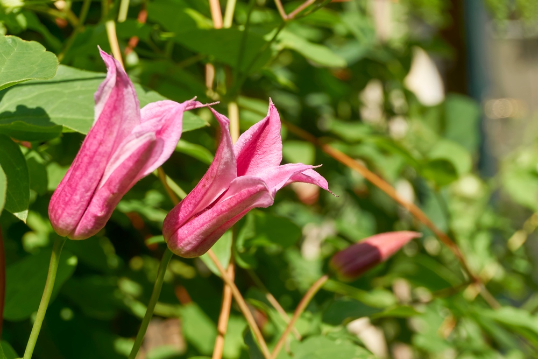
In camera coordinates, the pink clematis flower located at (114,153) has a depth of 20cm.
